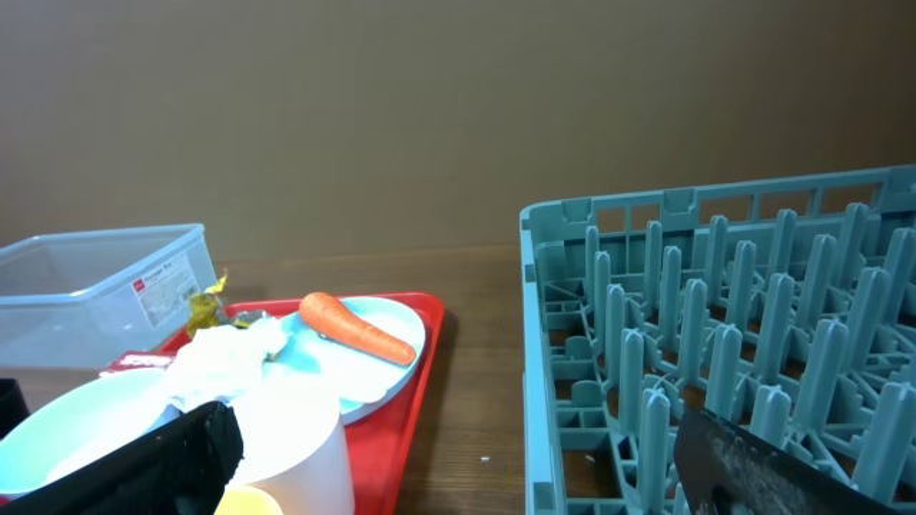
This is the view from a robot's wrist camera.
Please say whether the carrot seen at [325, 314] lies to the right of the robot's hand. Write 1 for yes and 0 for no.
0

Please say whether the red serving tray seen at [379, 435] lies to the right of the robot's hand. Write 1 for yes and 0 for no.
0

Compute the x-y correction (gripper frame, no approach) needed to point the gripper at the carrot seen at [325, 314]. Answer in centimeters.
left: 12.8, down: 16.9

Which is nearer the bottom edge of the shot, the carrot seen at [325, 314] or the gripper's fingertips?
the gripper's fingertips

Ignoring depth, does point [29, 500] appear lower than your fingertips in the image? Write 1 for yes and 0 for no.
1

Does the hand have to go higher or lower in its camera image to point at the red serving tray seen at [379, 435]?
down

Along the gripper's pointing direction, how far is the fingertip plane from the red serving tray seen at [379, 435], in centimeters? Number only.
18.8

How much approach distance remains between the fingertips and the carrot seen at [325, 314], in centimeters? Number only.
31.9

